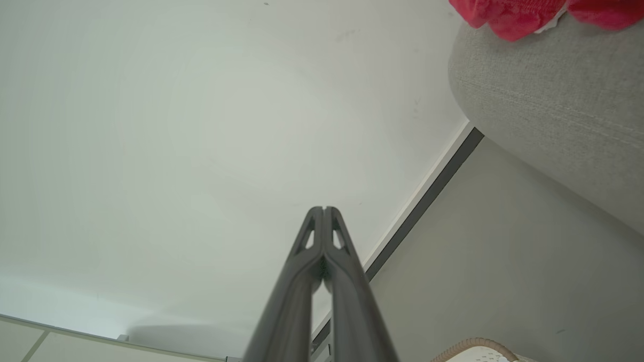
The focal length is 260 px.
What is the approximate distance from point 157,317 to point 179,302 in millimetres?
132

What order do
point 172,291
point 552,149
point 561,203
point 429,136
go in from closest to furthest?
point 552,149
point 561,203
point 429,136
point 172,291

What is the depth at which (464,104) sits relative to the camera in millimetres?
347

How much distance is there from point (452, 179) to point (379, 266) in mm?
370

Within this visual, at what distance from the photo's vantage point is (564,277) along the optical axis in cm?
39.5

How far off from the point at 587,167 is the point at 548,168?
68 millimetres

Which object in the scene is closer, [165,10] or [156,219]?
[165,10]

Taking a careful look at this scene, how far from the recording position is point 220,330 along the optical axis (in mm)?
981

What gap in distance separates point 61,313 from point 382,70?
4.306ft

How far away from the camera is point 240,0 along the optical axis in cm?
50.1

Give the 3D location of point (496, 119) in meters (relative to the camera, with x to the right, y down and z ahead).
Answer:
(0.192, -0.068, 0.284)

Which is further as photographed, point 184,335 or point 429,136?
point 184,335

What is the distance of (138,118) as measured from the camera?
58.8 cm

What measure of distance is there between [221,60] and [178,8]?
10.9cm

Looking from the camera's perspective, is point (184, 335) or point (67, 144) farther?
point (184, 335)

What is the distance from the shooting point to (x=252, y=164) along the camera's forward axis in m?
0.66

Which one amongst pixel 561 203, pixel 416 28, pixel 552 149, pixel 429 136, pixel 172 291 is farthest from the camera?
pixel 172 291

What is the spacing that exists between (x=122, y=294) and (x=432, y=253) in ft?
3.29

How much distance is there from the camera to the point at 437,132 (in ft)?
2.15

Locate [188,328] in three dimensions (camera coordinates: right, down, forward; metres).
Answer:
(-0.513, 0.566, 0.962)

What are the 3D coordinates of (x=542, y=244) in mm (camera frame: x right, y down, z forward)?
(400, 114, 447)

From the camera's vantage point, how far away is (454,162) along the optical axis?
0.69m

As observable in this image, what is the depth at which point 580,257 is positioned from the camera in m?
0.39
